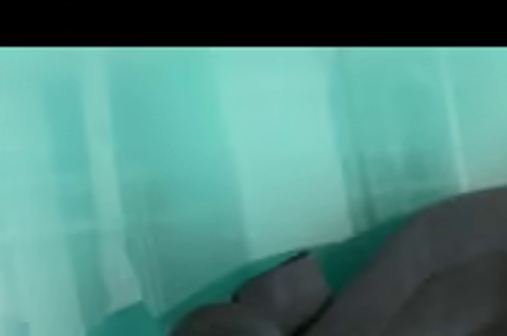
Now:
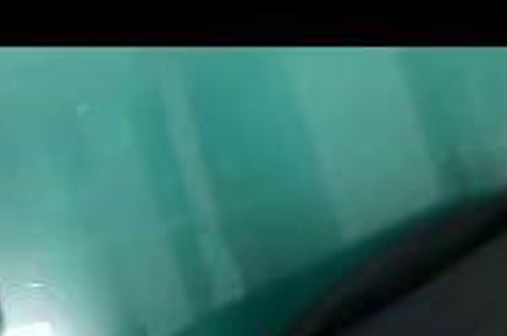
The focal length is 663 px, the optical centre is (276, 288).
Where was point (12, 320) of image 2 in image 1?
out of view
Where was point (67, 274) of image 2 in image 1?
out of view
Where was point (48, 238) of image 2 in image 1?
out of view
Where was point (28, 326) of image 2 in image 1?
out of view
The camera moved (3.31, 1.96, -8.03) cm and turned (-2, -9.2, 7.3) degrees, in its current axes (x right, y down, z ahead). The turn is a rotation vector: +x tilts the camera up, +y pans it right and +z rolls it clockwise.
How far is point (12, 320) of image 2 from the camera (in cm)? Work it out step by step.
Same point in image 1: out of view, so can't triangulate
Estimated depth ≈ 40.8 cm
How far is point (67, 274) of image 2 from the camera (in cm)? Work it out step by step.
Same point in image 1: out of view, so can't triangulate
Estimated depth ≈ 41.5 cm
